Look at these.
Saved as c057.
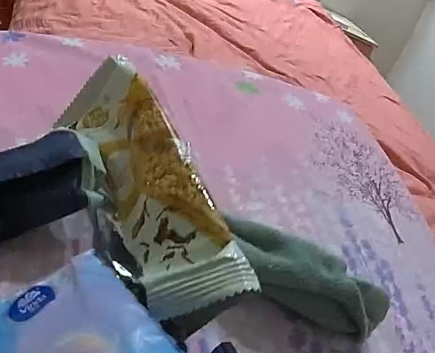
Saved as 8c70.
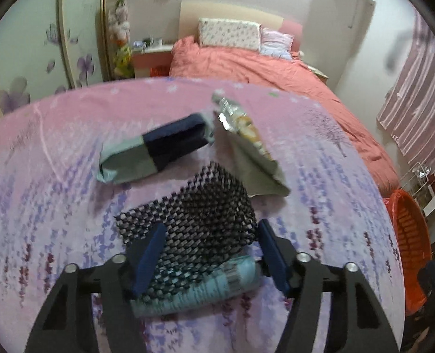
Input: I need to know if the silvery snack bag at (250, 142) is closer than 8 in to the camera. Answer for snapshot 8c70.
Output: yes
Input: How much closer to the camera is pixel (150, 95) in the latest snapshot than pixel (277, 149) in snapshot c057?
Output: 2.1 in
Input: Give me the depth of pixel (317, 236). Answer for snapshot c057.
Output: 9.9 in
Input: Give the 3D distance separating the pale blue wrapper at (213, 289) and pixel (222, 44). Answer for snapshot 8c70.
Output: 76.2 in
